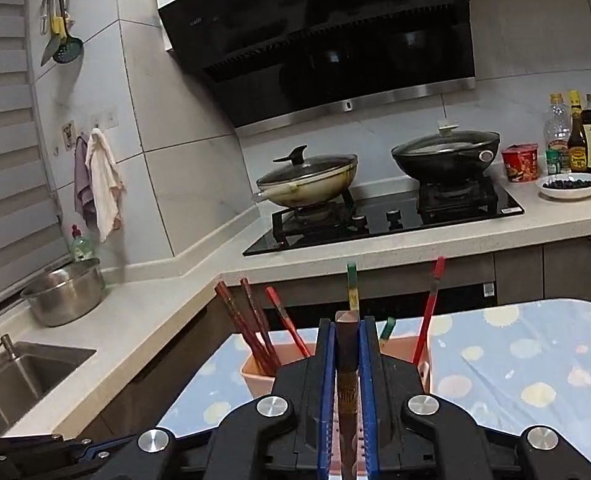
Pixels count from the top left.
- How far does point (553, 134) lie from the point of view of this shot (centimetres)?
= 106.2
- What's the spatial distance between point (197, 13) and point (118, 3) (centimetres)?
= 24.8
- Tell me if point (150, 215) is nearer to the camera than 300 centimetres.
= Yep
